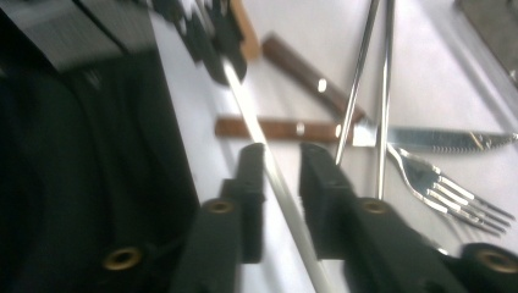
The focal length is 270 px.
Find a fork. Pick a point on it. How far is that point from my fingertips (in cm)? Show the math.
Where the fingertips would meet: at (279, 162), depth ~ 11.2 cm
Fork: at (436, 189), depth ~ 17.7 cm
Ahead = object depth - fingertip depth = 17.7 - 11.2 = 6.5 cm
Right of the fingertips ~ 11.1 cm
Down from the fingertips ~ 2.2 cm
Straight-line distance = sqrt(ahead**2 + right**2 + down**2) = sqrt(6.5**2 + 11.1**2 + 2.2**2) = 13.0 cm
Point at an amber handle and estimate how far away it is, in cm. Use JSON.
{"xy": [282, 56], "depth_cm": 20.4}
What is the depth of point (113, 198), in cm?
24.3
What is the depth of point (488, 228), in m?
0.17
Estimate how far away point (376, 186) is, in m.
0.18
